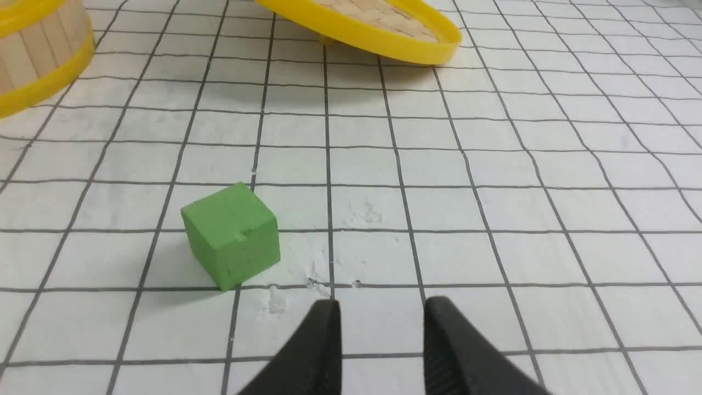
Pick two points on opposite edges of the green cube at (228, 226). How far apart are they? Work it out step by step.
True size ≈ 4.4 cm
Endpoints: (209, 194), (257, 274)
Size in the image = √((257 − 209)² + (274 − 194)²) = 93 px
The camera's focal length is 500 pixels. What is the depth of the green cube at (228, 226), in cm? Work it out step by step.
Distance from the camera = focal length × true size ÷ size in the image = 500 × 4.4 ÷ 93 = 23.7 cm
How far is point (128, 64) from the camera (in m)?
0.381
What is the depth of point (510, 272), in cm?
25.8
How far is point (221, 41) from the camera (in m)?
0.418
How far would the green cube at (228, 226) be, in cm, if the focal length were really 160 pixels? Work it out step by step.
Distance from the camera = focal length × true size ÷ size in the image = 160 × 4.4 ÷ 93 = 7.6 cm
